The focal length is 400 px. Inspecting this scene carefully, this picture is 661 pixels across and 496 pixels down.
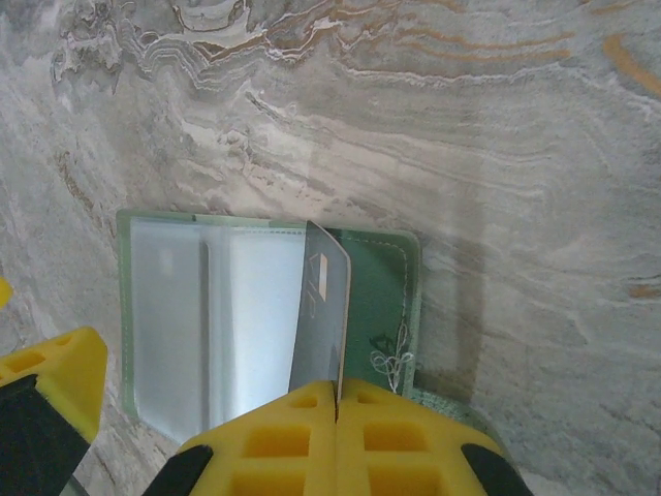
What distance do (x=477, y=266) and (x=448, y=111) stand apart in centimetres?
3.9

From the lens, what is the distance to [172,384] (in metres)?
0.186

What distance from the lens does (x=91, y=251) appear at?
0.241 metres

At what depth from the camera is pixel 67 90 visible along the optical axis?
25.4 centimetres

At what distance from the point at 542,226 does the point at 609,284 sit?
17 millimetres

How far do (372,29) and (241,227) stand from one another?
0.080m

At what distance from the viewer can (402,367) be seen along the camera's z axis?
110 mm

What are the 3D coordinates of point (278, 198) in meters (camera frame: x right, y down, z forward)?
(-0.019, -0.017, 0.140)

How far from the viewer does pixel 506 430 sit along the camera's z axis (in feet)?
0.312

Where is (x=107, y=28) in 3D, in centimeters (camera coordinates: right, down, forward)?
(-12.1, -11.9, 21.5)

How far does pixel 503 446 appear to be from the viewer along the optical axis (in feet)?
0.314

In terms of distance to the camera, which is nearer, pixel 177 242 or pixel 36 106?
pixel 177 242

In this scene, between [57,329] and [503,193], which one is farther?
[57,329]

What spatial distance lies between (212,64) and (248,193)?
56 mm

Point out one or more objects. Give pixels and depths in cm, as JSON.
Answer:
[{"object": "card holder", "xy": [377, 280], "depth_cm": 11.3}]

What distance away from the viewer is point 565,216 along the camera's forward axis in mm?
86

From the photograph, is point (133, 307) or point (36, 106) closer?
point (133, 307)

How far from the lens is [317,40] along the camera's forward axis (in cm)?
12.6
